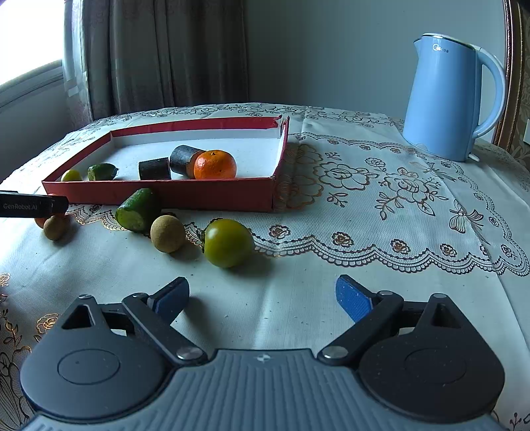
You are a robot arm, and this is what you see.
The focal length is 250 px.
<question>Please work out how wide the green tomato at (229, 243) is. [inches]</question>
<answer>1.3 in</answer>
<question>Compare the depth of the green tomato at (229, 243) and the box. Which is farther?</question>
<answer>the box</answer>
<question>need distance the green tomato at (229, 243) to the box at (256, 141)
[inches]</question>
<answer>9.1 in</answer>
